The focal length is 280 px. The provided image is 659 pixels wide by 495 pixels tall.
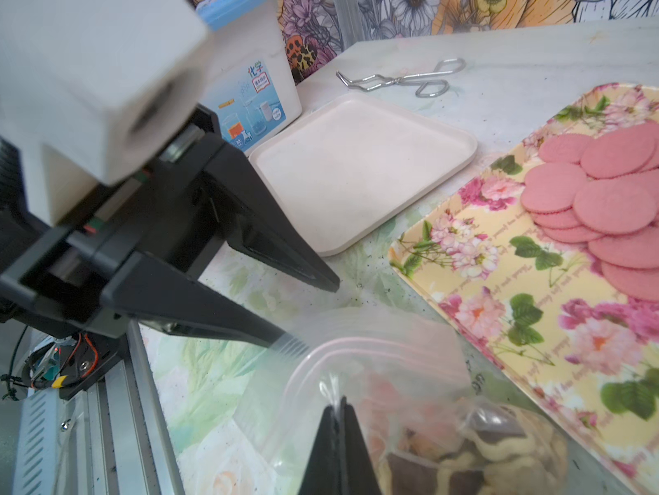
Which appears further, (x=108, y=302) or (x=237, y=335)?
(x=237, y=335)

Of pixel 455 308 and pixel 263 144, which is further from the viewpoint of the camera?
pixel 263 144

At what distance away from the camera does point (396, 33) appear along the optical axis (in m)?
0.69

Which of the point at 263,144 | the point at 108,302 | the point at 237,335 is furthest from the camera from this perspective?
the point at 263,144

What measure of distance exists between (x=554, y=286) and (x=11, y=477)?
18.74 inches

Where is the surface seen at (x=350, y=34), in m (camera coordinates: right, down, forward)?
(0.059, -0.532, 0.768)

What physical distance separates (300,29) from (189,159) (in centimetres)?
72.8

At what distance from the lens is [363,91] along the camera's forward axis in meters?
0.52

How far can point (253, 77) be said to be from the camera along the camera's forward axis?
18.08 inches

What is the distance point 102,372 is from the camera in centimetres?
28.9

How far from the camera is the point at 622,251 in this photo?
176mm

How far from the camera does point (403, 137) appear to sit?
373 millimetres

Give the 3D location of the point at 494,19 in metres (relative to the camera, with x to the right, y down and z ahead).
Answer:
(0.309, -0.396, 0.524)

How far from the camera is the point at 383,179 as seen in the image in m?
0.33

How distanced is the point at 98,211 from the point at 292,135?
423mm

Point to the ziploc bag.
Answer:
(382, 355)

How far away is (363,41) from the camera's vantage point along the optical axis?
719 millimetres

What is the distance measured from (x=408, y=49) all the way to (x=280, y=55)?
276 millimetres
